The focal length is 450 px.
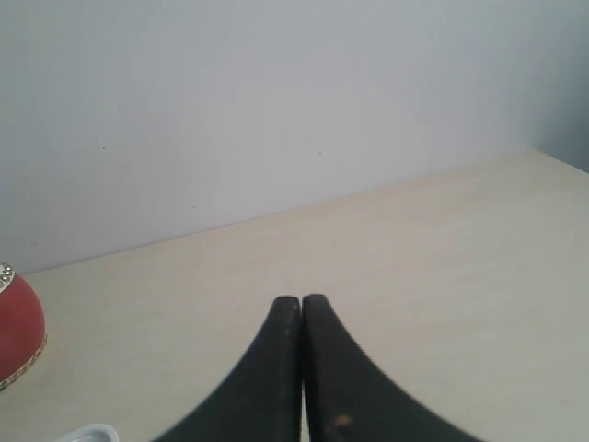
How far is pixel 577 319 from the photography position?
0.387m

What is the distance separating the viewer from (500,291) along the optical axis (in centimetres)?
43.6

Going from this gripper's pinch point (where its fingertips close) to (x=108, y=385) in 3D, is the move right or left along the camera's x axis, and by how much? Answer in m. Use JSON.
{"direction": "left", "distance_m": 0.170}

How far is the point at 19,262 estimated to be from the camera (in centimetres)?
66.7

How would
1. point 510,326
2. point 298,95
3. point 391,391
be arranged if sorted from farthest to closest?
point 298,95
point 510,326
point 391,391

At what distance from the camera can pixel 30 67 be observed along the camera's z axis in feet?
1.733

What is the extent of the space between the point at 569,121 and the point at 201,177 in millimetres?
544

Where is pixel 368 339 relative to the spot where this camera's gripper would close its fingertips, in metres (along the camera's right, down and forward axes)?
(0.066, 0.087, 0.288)

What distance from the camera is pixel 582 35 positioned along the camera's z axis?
61.1cm

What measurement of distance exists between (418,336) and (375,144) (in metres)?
0.317

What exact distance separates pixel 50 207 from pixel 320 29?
435mm

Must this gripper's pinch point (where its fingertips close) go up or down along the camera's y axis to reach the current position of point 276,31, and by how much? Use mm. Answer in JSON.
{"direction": "up", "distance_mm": 241}

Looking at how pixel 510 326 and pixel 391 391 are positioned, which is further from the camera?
pixel 510 326

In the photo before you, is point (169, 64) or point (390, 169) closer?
point (169, 64)

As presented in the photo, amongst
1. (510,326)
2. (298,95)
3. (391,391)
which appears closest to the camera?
(391,391)

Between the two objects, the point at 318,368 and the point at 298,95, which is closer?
the point at 318,368

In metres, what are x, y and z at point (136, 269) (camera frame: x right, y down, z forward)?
(-0.207, 0.085, 0.600)

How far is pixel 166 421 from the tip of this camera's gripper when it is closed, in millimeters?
303

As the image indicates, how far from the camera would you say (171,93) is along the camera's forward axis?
56.5 cm

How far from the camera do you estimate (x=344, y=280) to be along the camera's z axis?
49.5 centimetres

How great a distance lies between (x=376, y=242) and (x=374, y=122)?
178 millimetres

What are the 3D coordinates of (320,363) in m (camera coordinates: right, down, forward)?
(0.005, 0.029, 0.084)

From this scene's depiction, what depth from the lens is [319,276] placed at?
511 mm

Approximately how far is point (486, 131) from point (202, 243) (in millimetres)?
439

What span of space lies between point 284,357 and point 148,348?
0.409m

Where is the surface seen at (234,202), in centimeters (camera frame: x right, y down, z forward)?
(-8.7, -0.4, 66.1)

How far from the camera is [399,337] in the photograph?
40.4cm
